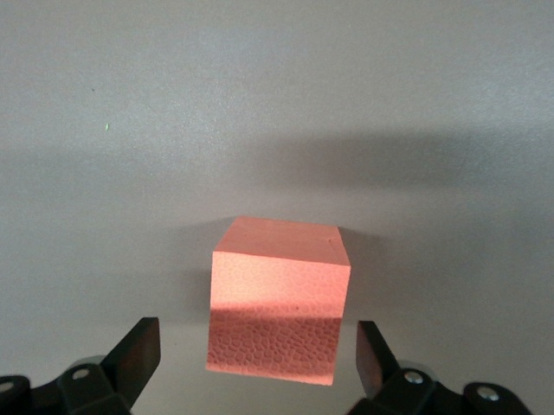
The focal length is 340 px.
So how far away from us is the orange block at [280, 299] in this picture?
146 mm.
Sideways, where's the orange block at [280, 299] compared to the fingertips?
Right: 10 mm.
